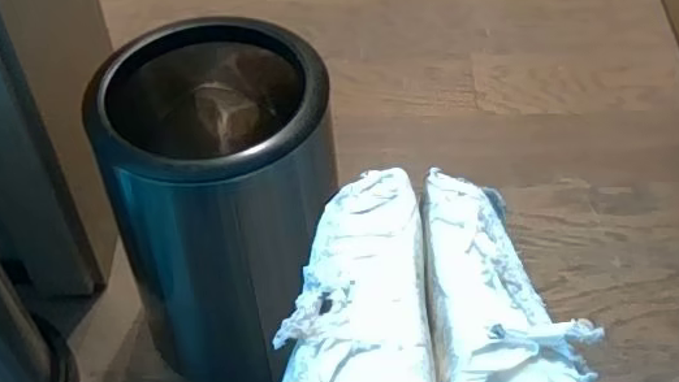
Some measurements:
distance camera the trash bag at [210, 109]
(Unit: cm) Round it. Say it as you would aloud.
Seventy-nine centimetres
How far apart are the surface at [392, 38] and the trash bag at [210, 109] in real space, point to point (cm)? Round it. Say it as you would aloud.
Fifty-five centimetres
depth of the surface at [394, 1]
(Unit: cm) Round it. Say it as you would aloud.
One hundred thirty-five centimetres
